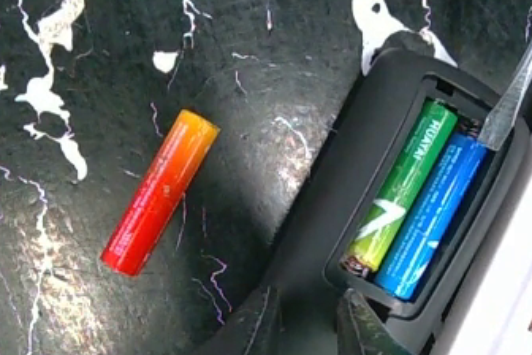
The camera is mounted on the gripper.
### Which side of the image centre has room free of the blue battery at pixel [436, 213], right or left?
Left

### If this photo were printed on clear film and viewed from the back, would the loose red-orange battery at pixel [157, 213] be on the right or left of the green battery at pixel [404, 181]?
Right

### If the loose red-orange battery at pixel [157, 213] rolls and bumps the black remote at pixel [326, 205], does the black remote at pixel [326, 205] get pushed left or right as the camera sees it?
Right

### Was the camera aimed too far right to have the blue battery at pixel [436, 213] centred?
No

